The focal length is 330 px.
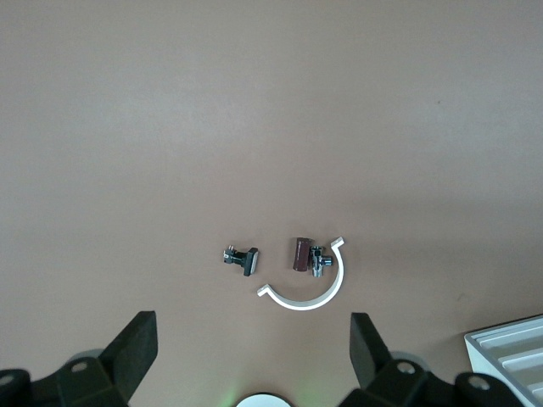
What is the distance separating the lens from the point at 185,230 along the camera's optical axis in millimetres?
656

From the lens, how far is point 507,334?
637 millimetres

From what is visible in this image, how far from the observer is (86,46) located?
1.982 ft

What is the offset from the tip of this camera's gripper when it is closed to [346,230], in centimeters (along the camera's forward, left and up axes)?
(47.7, -15.1, 1.7)

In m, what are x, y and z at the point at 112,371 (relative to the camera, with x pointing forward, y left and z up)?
(0.112, 0.056, -0.057)

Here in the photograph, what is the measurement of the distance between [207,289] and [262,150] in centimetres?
30.4

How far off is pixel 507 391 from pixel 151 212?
2.101 ft

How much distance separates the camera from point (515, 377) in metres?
0.531

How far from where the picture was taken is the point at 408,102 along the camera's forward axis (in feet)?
1.957

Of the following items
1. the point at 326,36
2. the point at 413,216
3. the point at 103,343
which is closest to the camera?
the point at 326,36

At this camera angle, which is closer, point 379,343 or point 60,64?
point 379,343

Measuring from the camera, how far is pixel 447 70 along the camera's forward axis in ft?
1.918

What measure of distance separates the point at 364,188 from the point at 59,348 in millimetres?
732

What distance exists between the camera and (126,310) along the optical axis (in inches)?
27.18

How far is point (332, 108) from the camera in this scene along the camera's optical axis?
60.4 cm

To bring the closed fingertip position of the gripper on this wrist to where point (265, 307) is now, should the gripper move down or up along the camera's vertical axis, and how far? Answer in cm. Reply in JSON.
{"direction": "down", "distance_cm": 14.4}

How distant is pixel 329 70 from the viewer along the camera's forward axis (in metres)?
0.594

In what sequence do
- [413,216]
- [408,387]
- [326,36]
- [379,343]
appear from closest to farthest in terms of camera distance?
[408,387], [379,343], [326,36], [413,216]

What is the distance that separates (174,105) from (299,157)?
25.4cm

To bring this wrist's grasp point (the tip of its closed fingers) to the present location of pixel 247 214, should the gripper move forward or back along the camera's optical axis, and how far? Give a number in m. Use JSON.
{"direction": "forward", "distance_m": 0.480}

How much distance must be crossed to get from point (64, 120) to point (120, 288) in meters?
0.351

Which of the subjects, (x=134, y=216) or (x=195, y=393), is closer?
(x=134, y=216)

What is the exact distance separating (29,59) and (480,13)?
822mm

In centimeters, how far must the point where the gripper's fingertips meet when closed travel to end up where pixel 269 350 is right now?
57.9

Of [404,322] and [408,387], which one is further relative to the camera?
[404,322]

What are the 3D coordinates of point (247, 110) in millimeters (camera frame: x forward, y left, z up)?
(612, 50, 180)

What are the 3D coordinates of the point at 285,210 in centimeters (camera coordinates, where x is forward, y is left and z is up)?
(64.0, -2.2, -0.7)
